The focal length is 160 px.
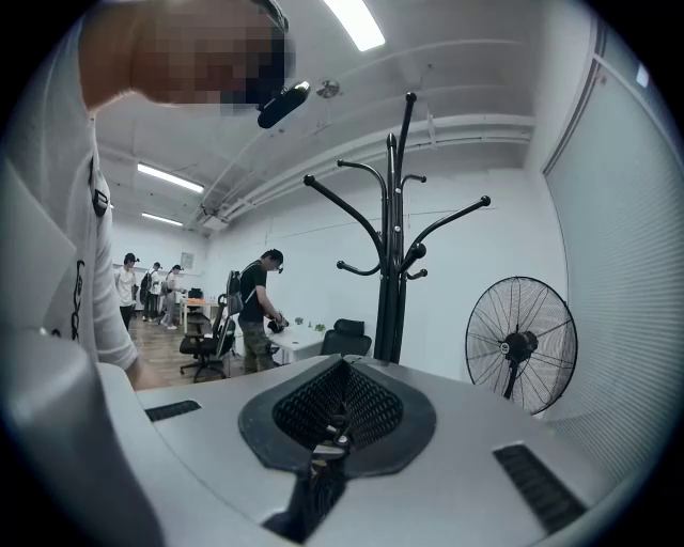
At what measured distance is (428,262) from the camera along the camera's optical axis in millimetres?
1426

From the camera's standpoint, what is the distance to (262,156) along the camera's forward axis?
240.7 cm

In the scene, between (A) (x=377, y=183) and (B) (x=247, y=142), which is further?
(B) (x=247, y=142)

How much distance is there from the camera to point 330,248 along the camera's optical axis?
200.4 centimetres

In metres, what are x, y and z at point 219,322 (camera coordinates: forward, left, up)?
(1.876, 1.736, -0.670)

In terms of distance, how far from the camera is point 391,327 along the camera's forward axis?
0.992ft

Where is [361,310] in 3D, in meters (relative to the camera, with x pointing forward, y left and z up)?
(1.688, -0.186, -0.387)

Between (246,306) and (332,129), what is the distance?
2.465 m

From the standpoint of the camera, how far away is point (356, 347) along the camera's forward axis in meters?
1.468

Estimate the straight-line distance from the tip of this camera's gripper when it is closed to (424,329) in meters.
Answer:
1.518

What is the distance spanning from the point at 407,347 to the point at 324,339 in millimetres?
854

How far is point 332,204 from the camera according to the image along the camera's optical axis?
211.0 centimetres

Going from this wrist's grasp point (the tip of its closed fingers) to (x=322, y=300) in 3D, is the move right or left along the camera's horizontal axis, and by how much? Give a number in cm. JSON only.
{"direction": "left", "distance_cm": 26.4}

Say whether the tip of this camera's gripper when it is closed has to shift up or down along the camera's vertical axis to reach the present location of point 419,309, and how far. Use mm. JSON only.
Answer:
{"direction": "down", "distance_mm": 275}

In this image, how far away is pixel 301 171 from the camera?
1.775 meters

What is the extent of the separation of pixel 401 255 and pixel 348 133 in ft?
7.971

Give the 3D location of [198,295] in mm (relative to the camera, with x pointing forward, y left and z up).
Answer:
(4363, 4961, -725)

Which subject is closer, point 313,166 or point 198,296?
point 313,166

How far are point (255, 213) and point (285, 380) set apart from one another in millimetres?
3919

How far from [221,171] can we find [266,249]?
2016mm

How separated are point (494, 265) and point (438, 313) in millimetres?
664

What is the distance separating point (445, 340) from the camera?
1242 millimetres

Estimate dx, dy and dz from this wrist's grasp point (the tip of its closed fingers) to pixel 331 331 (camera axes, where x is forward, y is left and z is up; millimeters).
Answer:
(1580, 127, -571)

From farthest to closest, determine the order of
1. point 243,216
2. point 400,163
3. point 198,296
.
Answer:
point 198,296 > point 243,216 > point 400,163

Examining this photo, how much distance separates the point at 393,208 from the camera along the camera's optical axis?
321 millimetres

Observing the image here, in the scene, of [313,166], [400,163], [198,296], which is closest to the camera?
[400,163]
